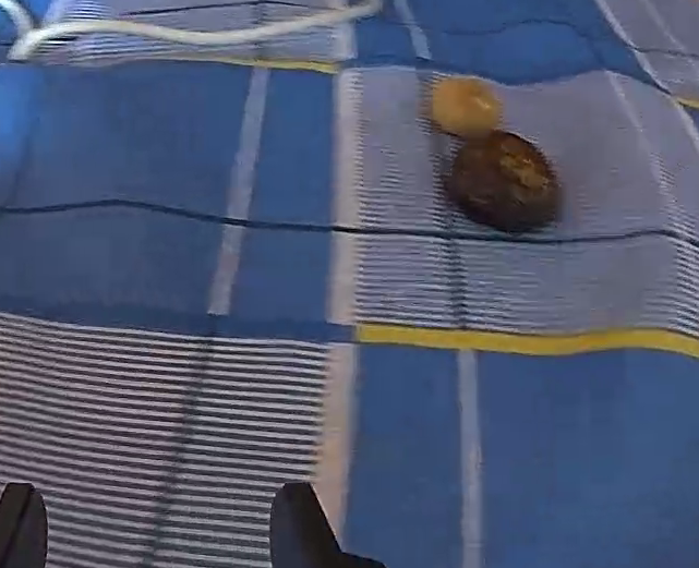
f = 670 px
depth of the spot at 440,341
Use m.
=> 0.202 meters.
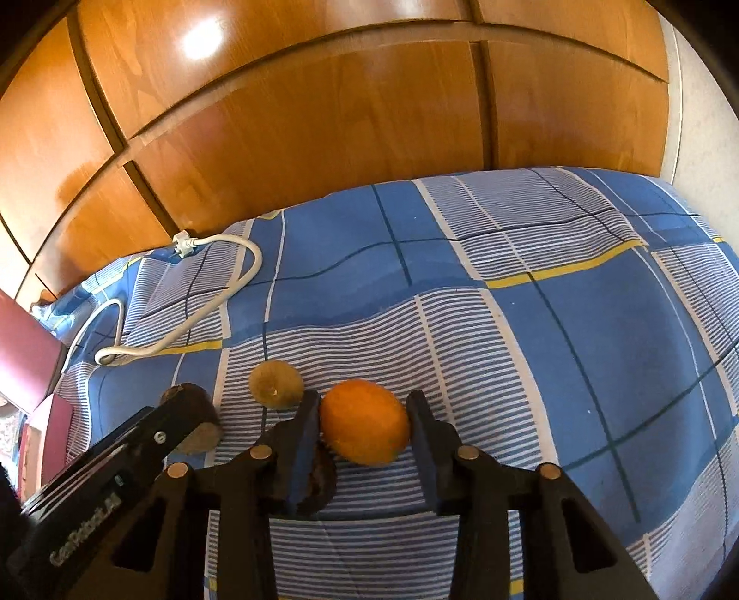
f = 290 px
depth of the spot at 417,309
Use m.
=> 0.146 meters.
